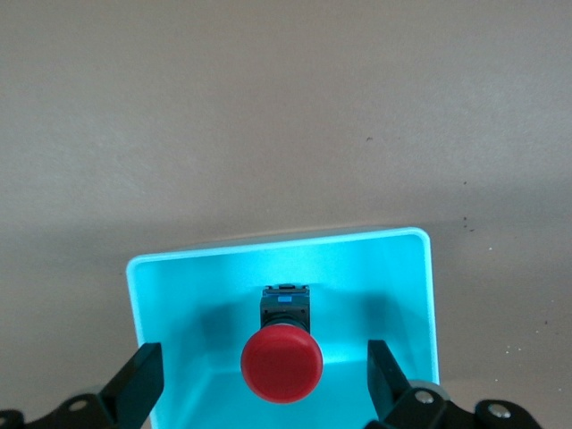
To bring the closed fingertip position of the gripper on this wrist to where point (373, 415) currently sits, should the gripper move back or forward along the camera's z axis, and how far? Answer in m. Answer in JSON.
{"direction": "forward", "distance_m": 0.025}

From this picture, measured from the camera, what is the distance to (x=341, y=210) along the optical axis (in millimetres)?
229

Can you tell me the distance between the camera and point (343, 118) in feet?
0.73

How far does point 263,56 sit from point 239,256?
0.13 meters

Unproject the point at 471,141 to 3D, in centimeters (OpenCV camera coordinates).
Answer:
(11.8, -5.0, 22.3)

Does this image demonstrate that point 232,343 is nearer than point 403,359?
No

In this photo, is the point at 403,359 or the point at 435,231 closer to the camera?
the point at 403,359

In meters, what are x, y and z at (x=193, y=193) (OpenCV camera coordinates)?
(-0.063, -0.017, 0.230)

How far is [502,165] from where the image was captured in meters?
0.22

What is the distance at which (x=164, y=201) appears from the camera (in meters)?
0.23

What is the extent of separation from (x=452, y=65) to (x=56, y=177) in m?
0.27

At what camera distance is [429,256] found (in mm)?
160

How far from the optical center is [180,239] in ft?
0.77

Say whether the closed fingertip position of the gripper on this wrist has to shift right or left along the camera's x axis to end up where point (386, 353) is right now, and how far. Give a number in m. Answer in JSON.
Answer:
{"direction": "right", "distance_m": 0.049}

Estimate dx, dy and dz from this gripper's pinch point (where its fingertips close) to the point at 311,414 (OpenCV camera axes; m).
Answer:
(0.023, 0.049, 0.030)

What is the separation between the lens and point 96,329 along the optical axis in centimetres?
24.1

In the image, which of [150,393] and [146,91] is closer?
[150,393]

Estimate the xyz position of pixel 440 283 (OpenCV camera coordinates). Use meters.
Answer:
(0.102, 0.044, 0.232)

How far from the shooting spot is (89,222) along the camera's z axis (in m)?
0.23

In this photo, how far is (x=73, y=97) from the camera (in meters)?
0.23

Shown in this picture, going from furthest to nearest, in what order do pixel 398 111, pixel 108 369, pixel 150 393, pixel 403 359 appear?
pixel 108 369, pixel 398 111, pixel 403 359, pixel 150 393

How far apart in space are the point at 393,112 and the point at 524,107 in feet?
0.27

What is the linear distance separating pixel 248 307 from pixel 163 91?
154 millimetres

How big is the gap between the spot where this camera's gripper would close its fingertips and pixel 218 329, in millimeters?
83

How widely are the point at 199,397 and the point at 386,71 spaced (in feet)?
0.77

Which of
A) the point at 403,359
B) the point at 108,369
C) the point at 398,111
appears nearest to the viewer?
the point at 403,359

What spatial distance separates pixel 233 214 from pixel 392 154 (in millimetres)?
112
